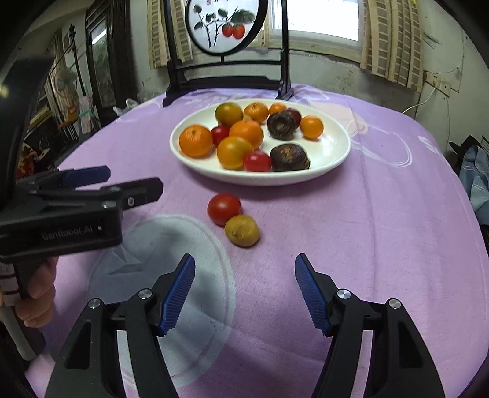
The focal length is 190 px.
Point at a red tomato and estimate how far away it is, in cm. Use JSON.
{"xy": [223, 209], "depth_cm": 16.4}
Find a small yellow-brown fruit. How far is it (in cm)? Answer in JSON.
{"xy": [241, 230], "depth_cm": 14.8}
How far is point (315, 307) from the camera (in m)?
0.077
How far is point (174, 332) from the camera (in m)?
0.112
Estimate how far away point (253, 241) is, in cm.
15.2
